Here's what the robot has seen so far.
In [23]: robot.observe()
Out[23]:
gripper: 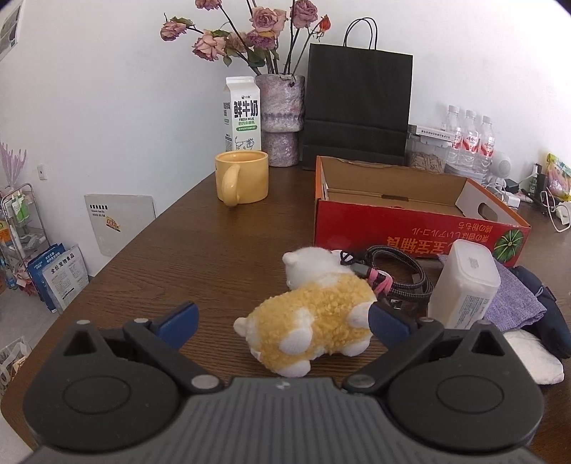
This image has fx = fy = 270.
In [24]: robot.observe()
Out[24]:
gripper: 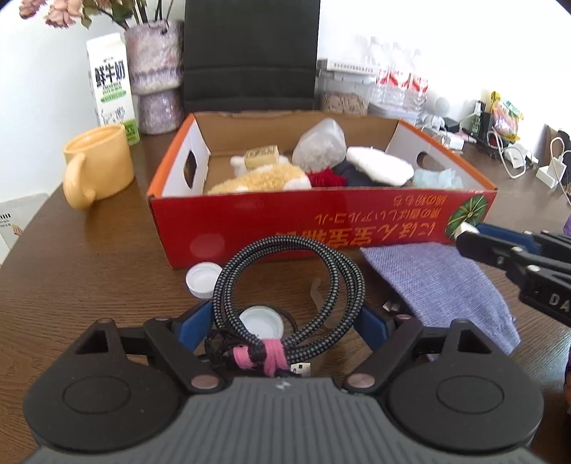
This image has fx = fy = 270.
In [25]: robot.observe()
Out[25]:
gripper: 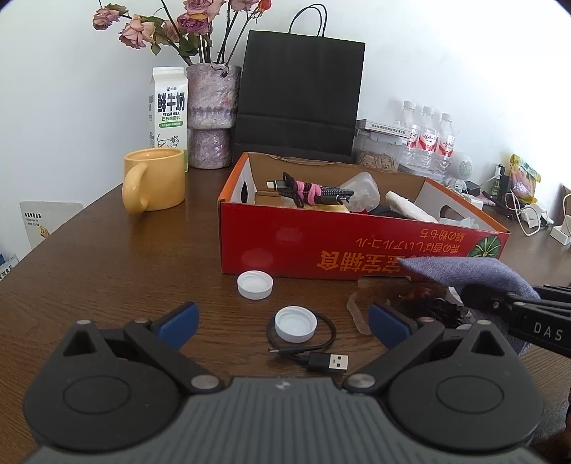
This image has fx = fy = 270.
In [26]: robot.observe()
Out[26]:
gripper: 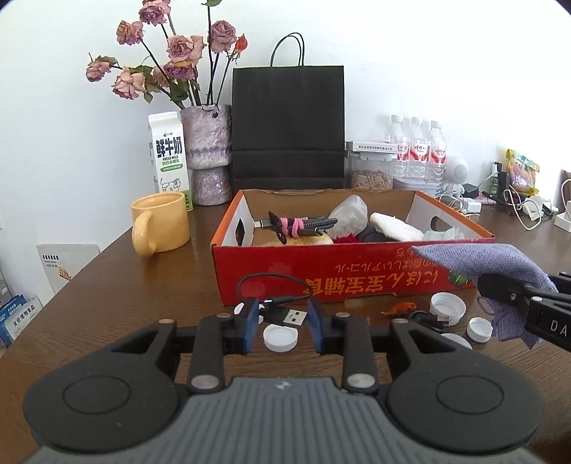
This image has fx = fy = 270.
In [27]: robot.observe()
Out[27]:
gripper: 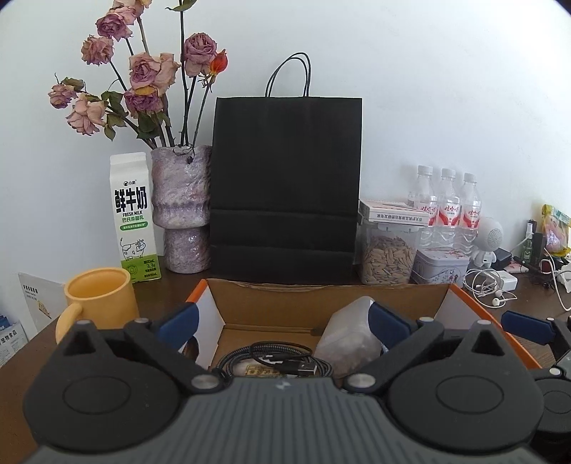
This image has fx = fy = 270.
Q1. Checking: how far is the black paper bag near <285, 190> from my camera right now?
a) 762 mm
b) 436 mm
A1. b

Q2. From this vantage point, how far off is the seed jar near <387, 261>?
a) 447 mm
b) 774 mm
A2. a

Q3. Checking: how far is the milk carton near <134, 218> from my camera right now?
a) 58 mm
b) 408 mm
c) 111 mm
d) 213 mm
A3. b

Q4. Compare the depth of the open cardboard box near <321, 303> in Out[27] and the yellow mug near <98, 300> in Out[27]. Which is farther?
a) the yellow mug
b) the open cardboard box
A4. b

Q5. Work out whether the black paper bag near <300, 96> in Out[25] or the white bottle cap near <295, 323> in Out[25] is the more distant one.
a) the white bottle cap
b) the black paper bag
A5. b

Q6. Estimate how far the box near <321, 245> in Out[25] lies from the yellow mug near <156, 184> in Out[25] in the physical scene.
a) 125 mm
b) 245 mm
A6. b

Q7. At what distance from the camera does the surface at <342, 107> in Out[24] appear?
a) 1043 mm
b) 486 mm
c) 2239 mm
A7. b

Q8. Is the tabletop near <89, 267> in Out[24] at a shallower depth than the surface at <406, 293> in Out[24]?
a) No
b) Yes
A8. a

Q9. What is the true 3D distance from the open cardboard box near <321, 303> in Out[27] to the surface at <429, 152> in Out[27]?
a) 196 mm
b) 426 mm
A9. b

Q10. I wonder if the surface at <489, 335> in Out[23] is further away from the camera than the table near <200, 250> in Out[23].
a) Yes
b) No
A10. b

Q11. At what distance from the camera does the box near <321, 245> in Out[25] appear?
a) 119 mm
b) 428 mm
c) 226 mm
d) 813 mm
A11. c

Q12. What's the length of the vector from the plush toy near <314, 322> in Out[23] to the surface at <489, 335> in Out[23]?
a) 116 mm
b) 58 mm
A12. a

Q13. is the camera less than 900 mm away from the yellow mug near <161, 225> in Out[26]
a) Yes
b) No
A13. a

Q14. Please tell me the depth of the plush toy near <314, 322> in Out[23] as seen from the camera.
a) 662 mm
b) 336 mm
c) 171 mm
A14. c

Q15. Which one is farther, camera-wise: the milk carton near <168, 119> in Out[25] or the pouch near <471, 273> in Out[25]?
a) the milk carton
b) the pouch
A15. a

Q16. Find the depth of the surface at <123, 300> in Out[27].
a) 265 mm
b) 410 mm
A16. a

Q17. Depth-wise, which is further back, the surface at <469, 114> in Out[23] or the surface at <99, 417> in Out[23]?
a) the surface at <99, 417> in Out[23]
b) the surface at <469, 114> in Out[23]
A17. b

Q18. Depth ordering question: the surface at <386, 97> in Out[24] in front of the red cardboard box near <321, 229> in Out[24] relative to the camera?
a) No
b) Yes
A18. a

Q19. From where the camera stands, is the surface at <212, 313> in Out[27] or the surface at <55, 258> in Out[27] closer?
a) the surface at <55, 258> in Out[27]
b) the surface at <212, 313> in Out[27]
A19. b

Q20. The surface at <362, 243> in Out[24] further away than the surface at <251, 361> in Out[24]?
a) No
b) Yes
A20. b

